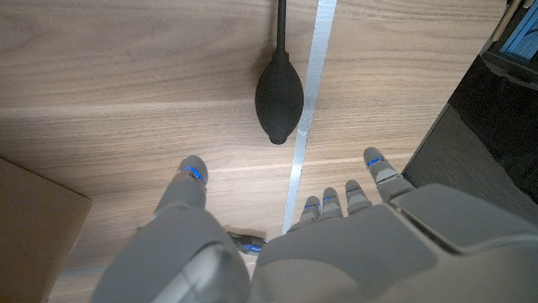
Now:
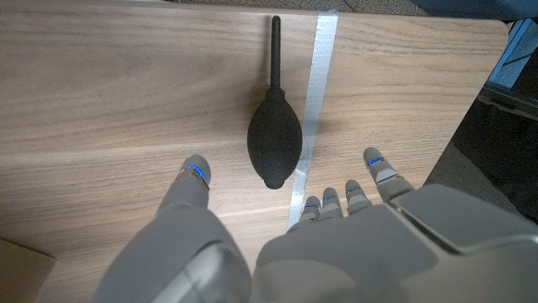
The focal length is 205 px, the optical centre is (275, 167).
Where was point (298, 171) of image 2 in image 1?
[300, 131]
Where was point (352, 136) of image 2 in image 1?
[351, 99]
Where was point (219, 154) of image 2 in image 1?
[229, 112]
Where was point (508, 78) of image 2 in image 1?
[529, 49]
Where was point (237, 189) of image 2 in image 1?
[245, 146]
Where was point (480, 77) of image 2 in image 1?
[476, 44]
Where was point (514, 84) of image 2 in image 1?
[534, 55]
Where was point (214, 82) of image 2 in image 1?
[226, 44]
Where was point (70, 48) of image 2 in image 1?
[104, 10]
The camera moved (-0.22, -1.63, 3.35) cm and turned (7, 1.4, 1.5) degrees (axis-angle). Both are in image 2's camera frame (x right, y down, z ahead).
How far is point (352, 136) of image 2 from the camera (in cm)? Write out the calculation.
Match in image 1: (351, 99)
Lens distortion: small, but non-square pixels can throw off triangulation
Depth: about 24.8 cm
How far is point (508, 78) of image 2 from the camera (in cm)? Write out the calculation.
Match in image 1: (529, 49)
Lens distortion: small, but non-square pixels can throw off triangulation
Depth: about 96.3 cm
